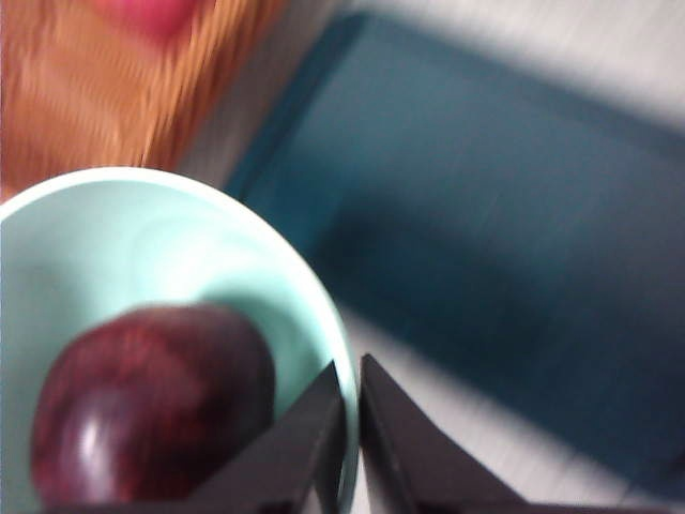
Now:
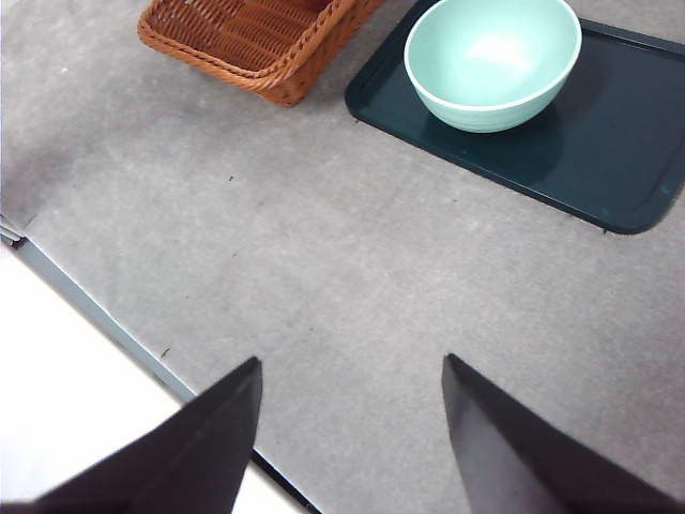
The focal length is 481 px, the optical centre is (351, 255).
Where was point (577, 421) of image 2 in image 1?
out of view
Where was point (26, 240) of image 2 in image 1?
out of view
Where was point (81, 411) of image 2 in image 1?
out of view
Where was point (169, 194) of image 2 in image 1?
out of view
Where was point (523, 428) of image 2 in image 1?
on the gripper
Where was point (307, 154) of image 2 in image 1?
hidden
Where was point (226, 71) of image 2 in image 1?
out of view
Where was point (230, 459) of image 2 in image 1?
on the gripper
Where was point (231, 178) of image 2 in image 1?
hidden
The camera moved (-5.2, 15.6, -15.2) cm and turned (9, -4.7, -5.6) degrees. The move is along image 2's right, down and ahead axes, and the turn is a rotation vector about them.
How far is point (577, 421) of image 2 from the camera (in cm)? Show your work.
In image 1: out of view, so can't triangulate
Depth by eye: about 28.5 cm
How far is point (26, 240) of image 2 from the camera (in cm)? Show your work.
In image 1: out of view, so can't triangulate
Depth by eye: about 46.4 cm
